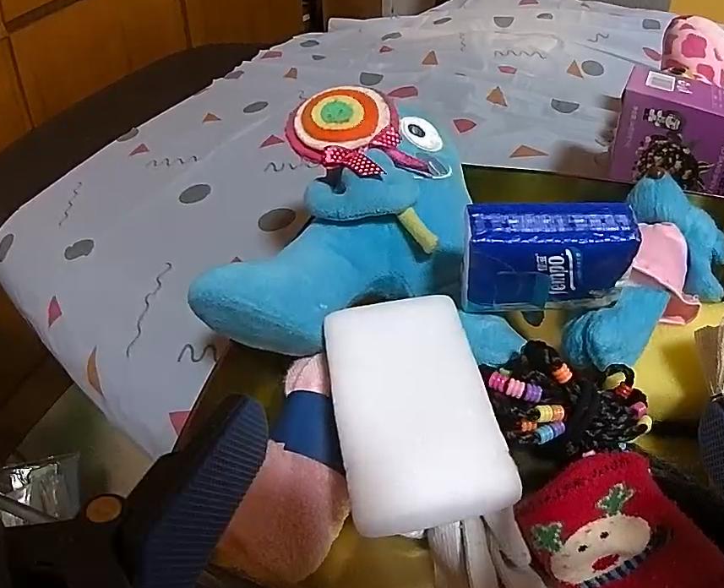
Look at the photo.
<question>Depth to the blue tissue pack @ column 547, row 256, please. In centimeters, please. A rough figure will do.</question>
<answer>Approximately 20 cm.</answer>
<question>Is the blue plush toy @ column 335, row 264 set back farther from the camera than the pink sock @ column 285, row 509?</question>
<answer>yes</answer>
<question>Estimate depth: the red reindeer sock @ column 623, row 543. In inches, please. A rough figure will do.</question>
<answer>Roughly 6 in.</answer>
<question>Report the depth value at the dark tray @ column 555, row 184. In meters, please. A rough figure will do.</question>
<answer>The depth is 0.32 m.</answer>
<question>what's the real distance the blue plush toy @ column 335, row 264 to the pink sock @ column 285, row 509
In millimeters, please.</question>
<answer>~114 mm</answer>
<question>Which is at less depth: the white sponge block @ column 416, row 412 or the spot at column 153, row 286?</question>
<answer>It looks like the white sponge block @ column 416, row 412 is nearer.</answer>
